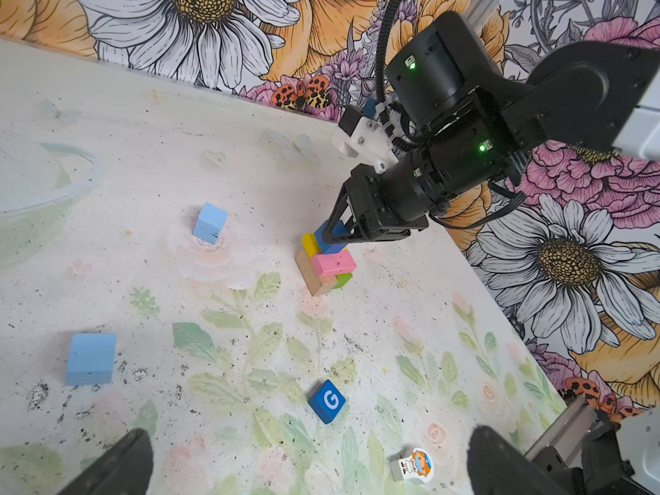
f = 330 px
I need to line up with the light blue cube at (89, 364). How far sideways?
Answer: left by 16.9 cm
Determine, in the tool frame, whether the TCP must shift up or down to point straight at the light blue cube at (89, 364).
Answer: down
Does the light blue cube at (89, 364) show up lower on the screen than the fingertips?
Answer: no
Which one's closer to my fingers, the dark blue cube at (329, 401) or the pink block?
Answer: the dark blue cube
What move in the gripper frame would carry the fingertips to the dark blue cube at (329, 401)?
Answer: right by 2.1 cm, down by 19.3 cm, forward by 18.8 cm
